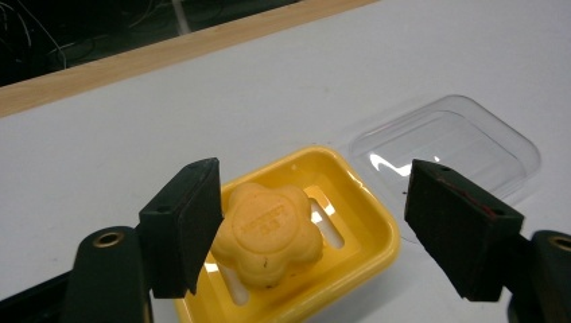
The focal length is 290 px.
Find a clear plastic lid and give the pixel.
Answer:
(447, 144)

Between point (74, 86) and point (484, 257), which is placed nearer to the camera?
point (484, 257)

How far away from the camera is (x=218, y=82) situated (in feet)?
1.004

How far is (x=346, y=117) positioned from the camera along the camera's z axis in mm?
273

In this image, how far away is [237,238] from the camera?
158 millimetres

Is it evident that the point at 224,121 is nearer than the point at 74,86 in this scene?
Yes

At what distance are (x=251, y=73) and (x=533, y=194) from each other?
0.895 ft

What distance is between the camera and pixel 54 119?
0.917 ft

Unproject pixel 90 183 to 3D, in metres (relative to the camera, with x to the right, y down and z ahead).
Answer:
(-0.158, 0.018, 0.235)

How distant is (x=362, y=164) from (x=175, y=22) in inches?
62.44

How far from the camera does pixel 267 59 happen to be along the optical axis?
32.7cm

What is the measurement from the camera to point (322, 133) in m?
0.262

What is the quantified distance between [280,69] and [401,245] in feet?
0.704

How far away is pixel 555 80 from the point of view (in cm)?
29.8

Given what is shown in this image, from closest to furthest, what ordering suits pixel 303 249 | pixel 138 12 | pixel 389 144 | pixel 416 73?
pixel 303 249 → pixel 389 144 → pixel 416 73 → pixel 138 12

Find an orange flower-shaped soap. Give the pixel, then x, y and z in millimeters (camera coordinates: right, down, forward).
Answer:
[268, 233], at (-9, 39, 159)

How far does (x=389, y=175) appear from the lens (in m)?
0.234

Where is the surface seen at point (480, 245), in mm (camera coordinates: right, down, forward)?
(45, 19, 67)

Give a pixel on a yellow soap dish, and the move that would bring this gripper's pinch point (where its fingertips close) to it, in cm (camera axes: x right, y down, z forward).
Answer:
[366, 221], offset (4.3, 3.1, 7.4)

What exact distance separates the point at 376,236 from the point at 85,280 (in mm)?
159
